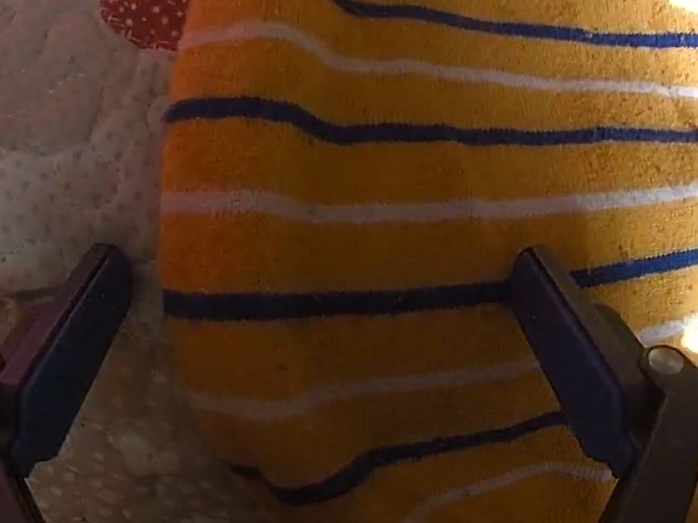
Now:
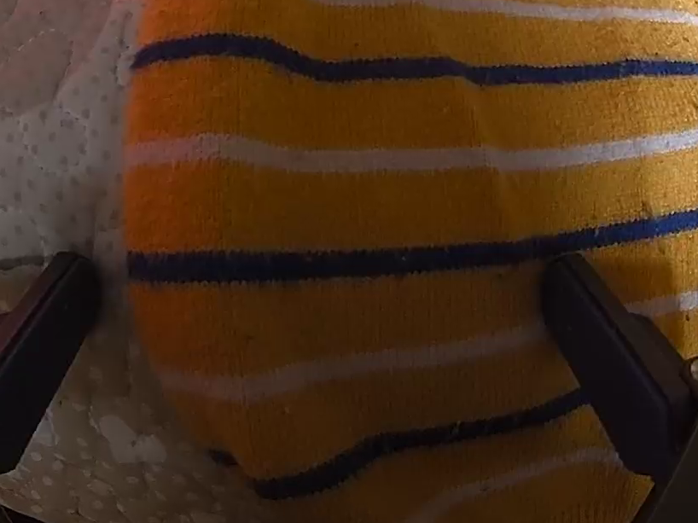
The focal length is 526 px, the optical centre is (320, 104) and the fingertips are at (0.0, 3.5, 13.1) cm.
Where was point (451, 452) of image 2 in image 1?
[434, 462]
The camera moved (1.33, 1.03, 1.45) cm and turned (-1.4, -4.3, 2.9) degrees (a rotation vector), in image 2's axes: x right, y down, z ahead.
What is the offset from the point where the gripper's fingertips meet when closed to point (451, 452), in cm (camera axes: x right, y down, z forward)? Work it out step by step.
Match in image 1: (434, 462)
Lens distortion: too large to triangulate
Depth by eye ≈ 8.5 cm
Right of the camera ≈ 2.6 cm
Down from the camera ≈ 6.9 cm
From the fingertips = (right, down, depth) - fingertips = (2.6, 6.9, 8.5) - (0.0, 3.5, 13.1) = (2.6, 3.4, -4.6) cm
Between the fingers? no
